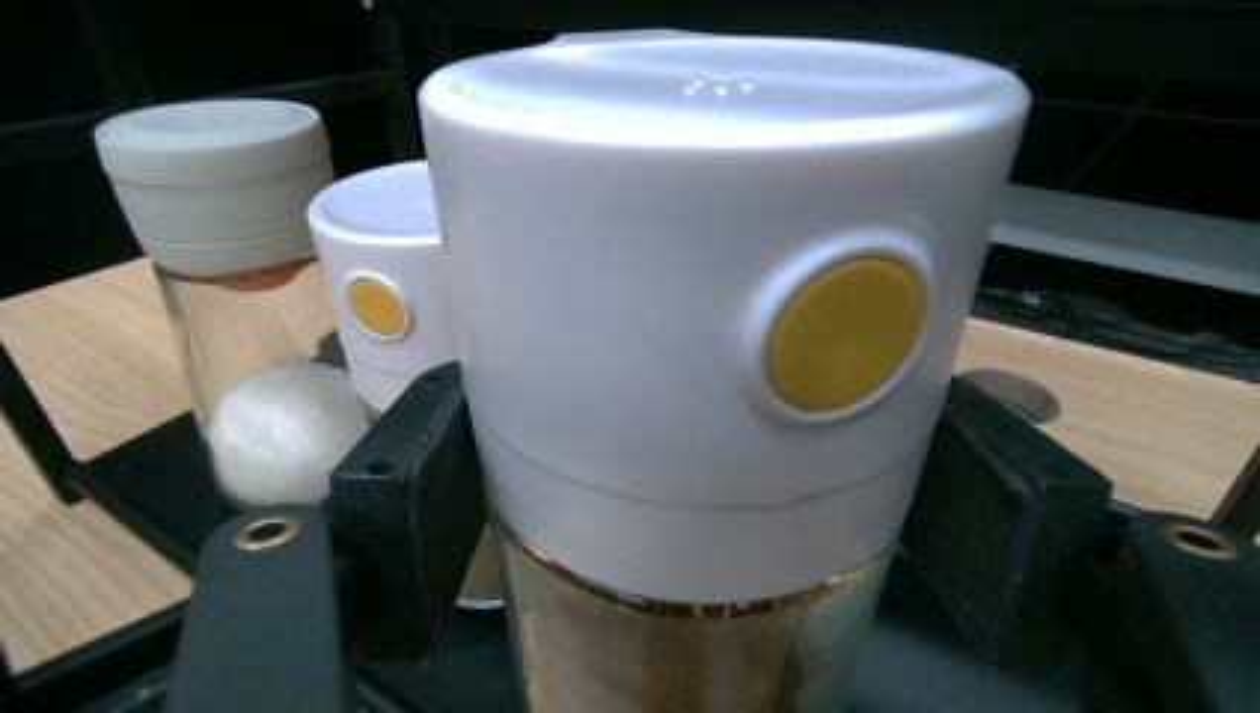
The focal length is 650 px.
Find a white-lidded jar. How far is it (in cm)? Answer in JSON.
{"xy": [215, 164], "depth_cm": 16.6}
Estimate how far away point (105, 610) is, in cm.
21.4
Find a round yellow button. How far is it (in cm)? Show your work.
Location: (378, 307)
Endpoints: (352, 283), (400, 332)
Size in pixels = sqrt((400 - 352)**2 + (332 - 283)**2) = 69 px
Actual size ~ 1.4 cm
Depth = focal length * actual size / size in pixels = 650 * 1.4 / 69 = 13.2 cm
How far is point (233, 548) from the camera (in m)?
0.060
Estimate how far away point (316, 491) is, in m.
0.224
